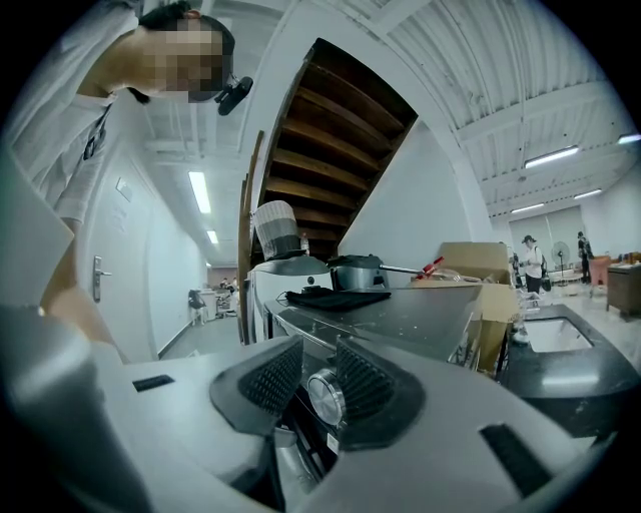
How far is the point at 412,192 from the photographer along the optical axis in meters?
1.378

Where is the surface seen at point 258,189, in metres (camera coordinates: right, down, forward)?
(-0.587, -0.677, 1.310)

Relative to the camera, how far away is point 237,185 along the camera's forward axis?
216.9 centimetres

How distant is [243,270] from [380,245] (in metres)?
1.677

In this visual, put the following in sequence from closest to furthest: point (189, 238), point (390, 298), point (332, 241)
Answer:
1. point (390, 298)
2. point (332, 241)
3. point (189, 238)

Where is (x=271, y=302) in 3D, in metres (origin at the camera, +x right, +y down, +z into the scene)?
(-0.180, 0.154, 0.538)

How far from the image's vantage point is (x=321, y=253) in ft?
7.495

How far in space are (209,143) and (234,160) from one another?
0.574 metres

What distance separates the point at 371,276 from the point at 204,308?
12.512 ft

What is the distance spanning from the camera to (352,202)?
185.3 cm

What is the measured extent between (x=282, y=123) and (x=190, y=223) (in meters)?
3.250

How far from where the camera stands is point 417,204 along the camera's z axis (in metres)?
1.355

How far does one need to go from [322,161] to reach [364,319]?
156.2 centimetres

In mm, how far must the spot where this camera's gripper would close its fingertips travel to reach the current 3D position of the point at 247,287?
1218

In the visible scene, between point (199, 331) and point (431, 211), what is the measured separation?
13.564ft

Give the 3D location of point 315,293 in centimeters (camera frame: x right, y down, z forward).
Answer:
(-1.8, 13.3, 61.1)

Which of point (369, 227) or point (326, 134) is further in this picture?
point (369, 227)

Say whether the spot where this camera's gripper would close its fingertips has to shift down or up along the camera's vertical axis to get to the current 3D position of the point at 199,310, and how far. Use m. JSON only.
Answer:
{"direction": "down", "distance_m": 1.099}

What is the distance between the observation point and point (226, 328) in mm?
2762

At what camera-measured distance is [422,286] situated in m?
0.714

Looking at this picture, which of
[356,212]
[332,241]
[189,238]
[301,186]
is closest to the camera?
[301,186]

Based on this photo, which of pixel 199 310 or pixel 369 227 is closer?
pixel 369 227

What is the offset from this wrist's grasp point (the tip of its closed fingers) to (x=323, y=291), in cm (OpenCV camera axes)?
(1.8, 8.1, 55.1)

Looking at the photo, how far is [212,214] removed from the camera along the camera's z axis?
2809 mm

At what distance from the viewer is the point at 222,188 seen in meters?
2.140

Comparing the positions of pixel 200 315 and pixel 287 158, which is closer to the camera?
pixel 287 158

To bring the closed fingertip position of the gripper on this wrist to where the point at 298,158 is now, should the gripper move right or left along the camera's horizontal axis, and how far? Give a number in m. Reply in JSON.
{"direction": "left", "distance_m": 0.189}
